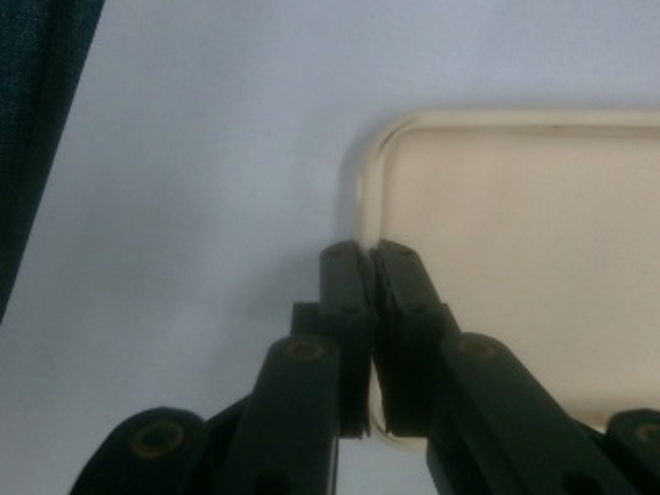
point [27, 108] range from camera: 14.3 cm.
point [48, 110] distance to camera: 14.5 cm.
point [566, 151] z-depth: 9.5 cm.
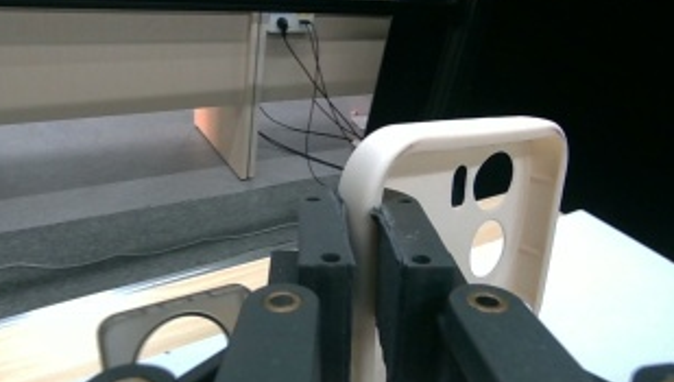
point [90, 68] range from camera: 139.7 cm.
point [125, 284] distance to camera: 132.8 cm.
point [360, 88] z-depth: 196.4 cm.
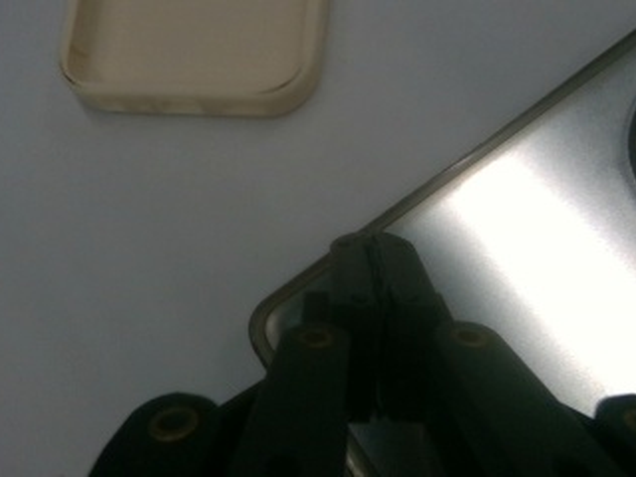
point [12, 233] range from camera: 13.8 cm.
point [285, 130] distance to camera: 12.8 cm.
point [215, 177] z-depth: 12.9 cm.
